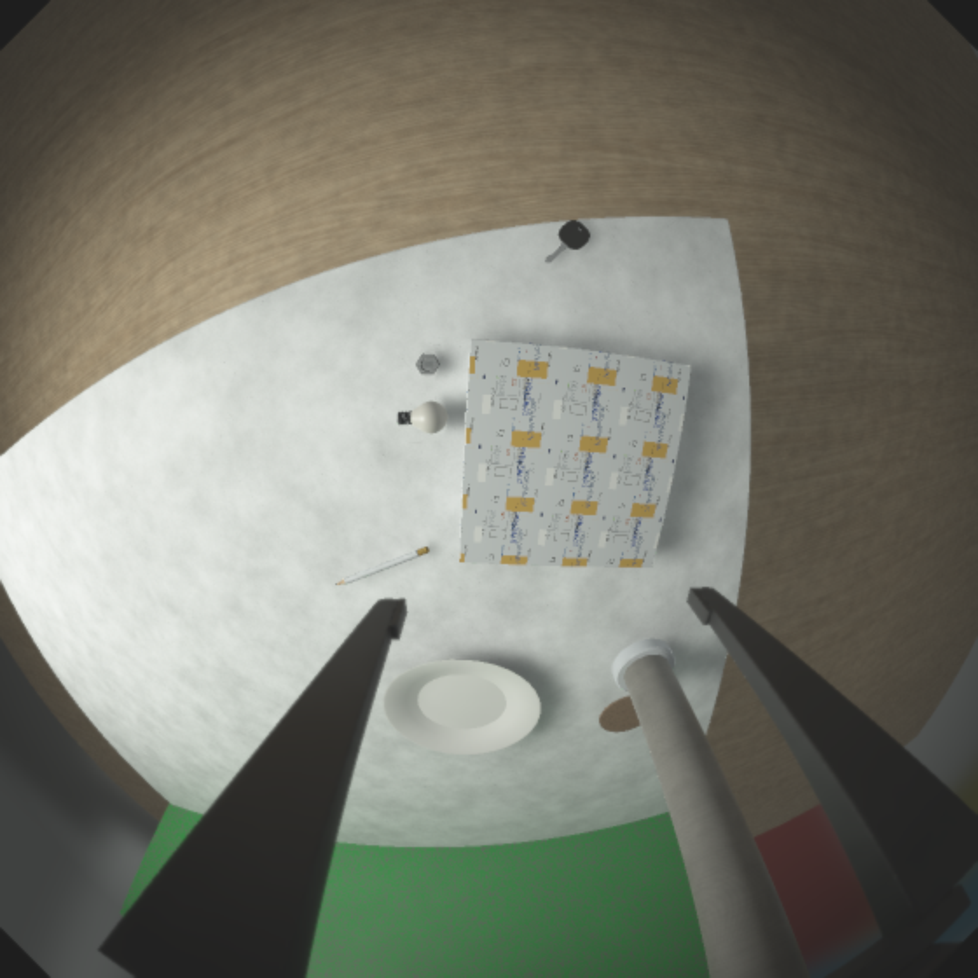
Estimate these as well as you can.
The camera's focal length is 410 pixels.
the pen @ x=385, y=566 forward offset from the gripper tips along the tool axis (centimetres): 28.8
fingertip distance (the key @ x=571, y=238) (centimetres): 34.9
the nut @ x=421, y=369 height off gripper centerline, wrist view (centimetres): up 6.0
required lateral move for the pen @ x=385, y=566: left
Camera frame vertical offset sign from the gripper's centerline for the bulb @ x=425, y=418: up
